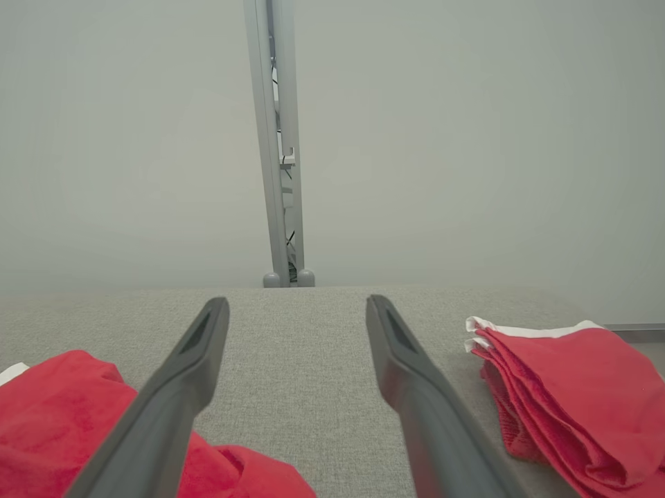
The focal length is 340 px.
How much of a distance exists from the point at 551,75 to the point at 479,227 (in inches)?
11.13

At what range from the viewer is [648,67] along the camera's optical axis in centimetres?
63.8

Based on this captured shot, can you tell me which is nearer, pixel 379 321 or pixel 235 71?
pixel 379 321

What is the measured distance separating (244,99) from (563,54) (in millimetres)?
544

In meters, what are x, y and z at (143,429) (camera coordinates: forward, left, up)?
(0.056, 0.034, -0.033)

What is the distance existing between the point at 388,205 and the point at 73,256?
2.277 ft

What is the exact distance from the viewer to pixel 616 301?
83.7cm

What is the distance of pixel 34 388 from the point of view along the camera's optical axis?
232 mm

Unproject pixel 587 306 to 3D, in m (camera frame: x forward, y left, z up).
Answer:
(0.837, -0.585, -0.133)

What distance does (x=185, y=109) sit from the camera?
612mm

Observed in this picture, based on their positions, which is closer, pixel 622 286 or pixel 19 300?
pixel 19 300

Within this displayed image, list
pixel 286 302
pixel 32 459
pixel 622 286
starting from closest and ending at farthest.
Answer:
pixel 32 459 < pixel 286 302 < pixel 622 286

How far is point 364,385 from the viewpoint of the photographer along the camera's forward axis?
0.286 metres

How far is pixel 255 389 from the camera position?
277 millimetres

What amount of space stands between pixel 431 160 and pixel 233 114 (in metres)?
0.379

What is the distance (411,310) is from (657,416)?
21.6 cm

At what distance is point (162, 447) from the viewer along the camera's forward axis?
5.6cm

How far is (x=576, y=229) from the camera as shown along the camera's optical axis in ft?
2.486

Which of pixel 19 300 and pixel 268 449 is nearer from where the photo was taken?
pixel 268 449

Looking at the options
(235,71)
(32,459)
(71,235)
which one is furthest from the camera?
(71,235)

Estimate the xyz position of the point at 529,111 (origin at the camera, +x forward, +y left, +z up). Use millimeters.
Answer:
(659, -346, 242)

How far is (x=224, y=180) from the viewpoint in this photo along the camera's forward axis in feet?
2.191

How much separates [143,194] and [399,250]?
0.544 m
